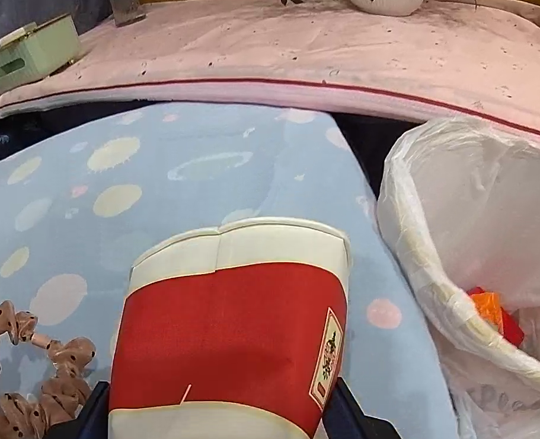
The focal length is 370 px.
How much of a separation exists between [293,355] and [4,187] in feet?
1.43

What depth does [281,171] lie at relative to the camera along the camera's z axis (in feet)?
0.95

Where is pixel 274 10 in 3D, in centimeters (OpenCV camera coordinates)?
(2.3, -43.9, 67.8)

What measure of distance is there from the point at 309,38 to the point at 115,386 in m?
0.51

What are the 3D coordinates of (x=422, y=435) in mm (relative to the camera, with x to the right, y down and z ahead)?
(73, 92, 135)

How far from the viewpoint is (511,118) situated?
290 mm

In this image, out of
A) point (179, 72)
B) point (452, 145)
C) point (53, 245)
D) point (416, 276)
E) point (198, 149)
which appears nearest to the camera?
point (416, 276)

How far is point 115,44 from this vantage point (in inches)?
27.43

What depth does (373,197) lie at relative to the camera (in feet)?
0.87

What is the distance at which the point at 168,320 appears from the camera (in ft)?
0.34

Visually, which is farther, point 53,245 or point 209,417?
point 53,245

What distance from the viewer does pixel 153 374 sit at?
9.1 centimetres

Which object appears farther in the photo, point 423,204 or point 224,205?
point 423,204

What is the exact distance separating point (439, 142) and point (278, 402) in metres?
0.27

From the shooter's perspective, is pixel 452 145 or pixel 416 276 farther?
pixel 452 145

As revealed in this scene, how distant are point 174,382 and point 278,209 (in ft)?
0.59

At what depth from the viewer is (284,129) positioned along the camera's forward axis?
34.4 cm

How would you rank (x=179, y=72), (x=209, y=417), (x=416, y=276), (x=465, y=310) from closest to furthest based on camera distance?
1. (x=209, y=417)
2. (x=465, y=310)
3. (x=416, y=276)
4. (x=179, y=72)

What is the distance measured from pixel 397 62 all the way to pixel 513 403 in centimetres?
35.6

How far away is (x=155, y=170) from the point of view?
1.053 feet

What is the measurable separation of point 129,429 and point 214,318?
0.131 feet

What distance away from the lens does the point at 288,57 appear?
0.41 metres

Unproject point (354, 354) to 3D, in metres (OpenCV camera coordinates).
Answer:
(0.043, 0.064, 0.169)
